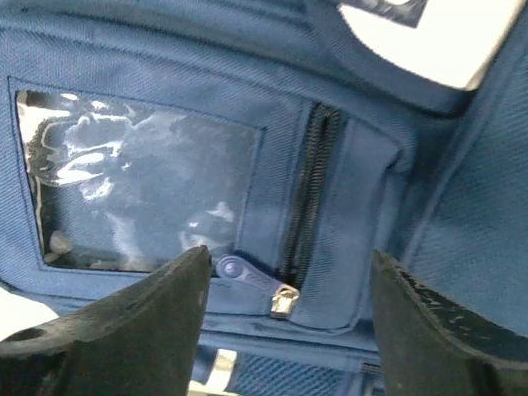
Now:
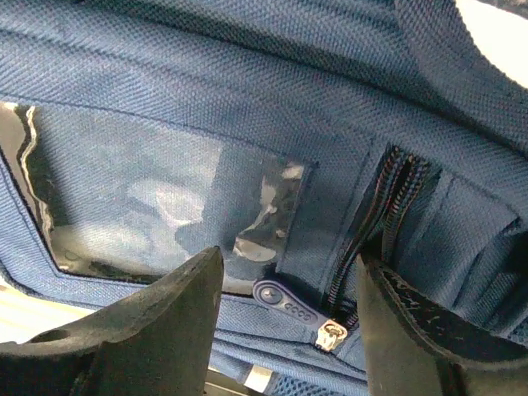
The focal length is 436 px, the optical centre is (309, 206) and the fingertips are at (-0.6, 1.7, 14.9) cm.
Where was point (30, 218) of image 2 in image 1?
[31, 205]
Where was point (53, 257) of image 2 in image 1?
[42, 248]
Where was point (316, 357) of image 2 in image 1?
[273, 327]
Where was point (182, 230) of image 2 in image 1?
[157, 211]
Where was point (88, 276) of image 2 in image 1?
[70, 267]
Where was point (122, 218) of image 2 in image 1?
[108, 206]
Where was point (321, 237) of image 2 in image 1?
[271, 201]
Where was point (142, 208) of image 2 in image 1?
[128, 193]
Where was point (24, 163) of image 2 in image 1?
[37, 149]
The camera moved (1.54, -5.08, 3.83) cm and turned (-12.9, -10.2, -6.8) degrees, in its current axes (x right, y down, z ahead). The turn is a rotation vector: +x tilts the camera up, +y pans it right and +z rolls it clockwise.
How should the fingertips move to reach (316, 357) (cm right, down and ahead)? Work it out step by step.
Match in image 1: (273, 327)
Lens distortion: small
With the camera's turn undone = (273, 327) rotated by (12.9, 10.2, 6.8) degrees = (343, 225)
Shift in y = 225 − 357 = -132 px
Pixels from centre = 225 − 206 = 19 px
Depth = (focal length × move down − pixels from centre × move ahead) / shift = (436 × (-5.08) − 19 × 3.83) / (-132) = (-2214.88 − 72.77) / (-132) = -2287.65 / (-132) = 17.3 cm
Right of the camera = (x − centre x) × depth / focal length = (316 − 309) × 17.3 / 436 = 0.3 cm
Down from the camera = (y − centre y) × depth / focal length = (357 − 206) × 17.3 / 436 = 6.0 cm
From the fingertips = (right, down, depth) − fingertips = (0.3, 6.0, 17.3) − (-0.6, 1.7, 14.9) = (0.9, 4.3, 2.4) cm
If I closed now, would that point be between the fingertips? no
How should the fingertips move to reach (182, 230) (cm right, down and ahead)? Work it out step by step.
Match in image 1: (157, 211)
Lens distortion: small
With the camera's turn undone = (157, 211) rotated by (12.9, 10.2, 6.8) degrees = (243, 100)
Shift in y = 100 − 230 = -130 px
Pixels from centre = 100 − 206 = -106 px
Depth = (focal length × move down − pixels from centre × move ahead) / shift = (436 × (-5.08) − (-106) × 3.83) / (-130) = (-2214.88 − (-405.98)) / (-130) = -1808.9 / (-130) = 13.9 cm
Right of the camera = (x − centre x) × depth / focal length = (182 − 309) × 13.9 / 436 = -4.0 cm
Down from the camera = (y − centre y) × depth / focal length = (230 − 206) × 13.9 / 436 = 0.8 cm
From the fingertips = (right, down, depth) − fingertips = (-4.0, 0.8, 13.9) − (-0.6, 1.7, 14.9) = (-3.4, -0.9, -1.0) cm
If I closed now, would that point be between the fingertips? maybe
